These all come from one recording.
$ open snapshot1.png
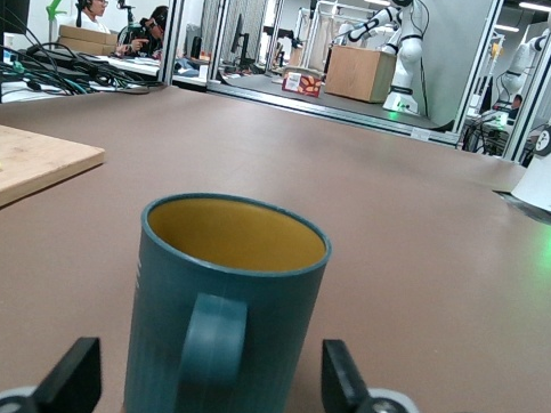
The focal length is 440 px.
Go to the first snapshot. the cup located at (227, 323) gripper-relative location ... 0.6 cm to the right, 1.7 cm up, 1.5 cm back
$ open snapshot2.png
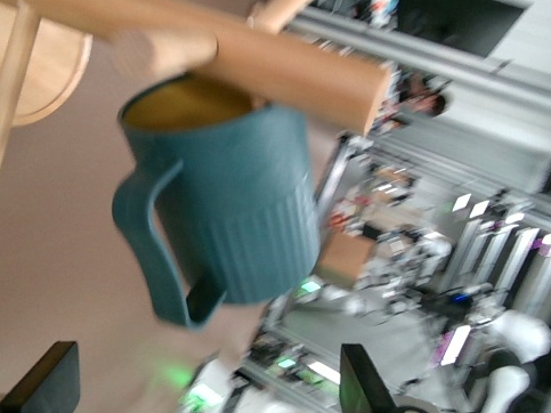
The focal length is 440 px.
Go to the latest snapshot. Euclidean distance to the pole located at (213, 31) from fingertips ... 11.6 cm
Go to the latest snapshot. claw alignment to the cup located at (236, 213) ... 0.9 cm to the right, 4.9 cm up
